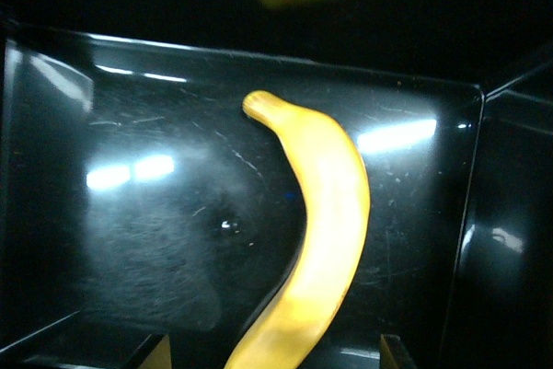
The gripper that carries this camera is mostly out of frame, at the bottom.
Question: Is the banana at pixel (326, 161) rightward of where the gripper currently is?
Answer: Yep.

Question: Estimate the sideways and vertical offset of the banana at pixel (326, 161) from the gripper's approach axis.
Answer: 2.6 cm to the right; 9.1 cm up.

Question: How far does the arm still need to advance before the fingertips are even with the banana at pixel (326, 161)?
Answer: 3.4 cm.

